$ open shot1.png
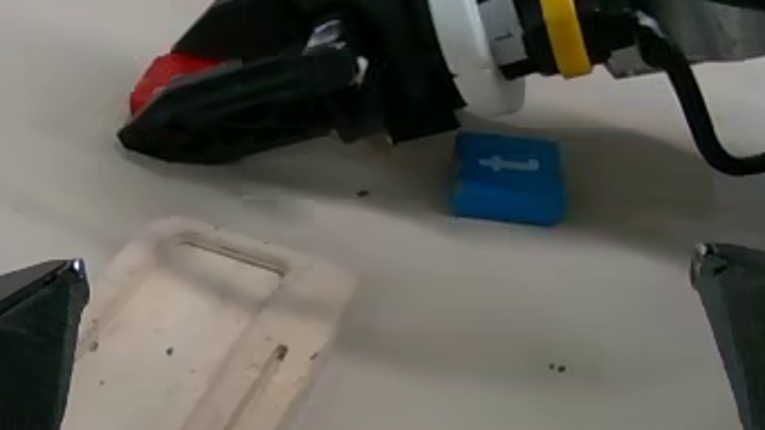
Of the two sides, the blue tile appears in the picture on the right.
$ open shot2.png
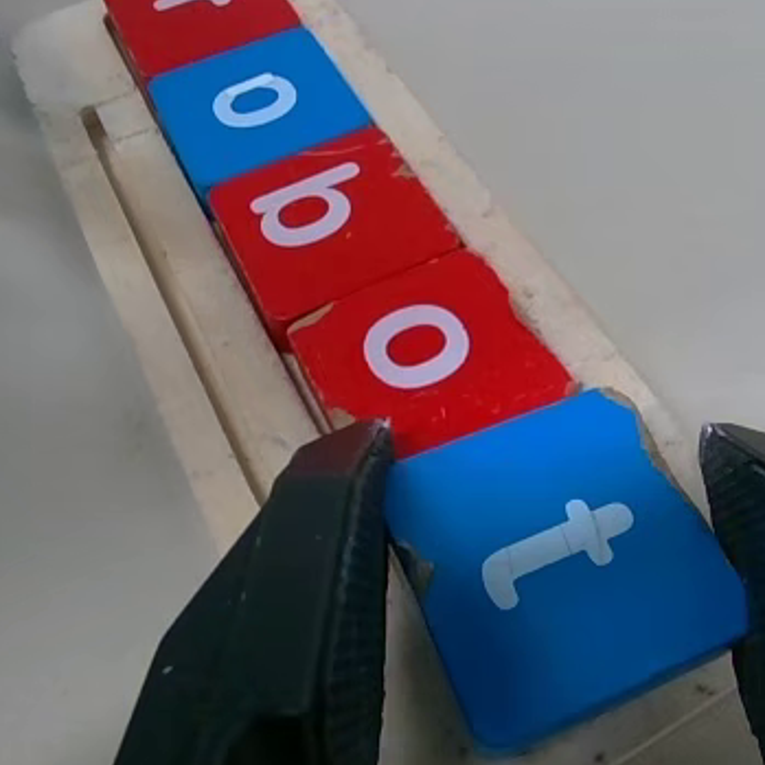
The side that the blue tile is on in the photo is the left.
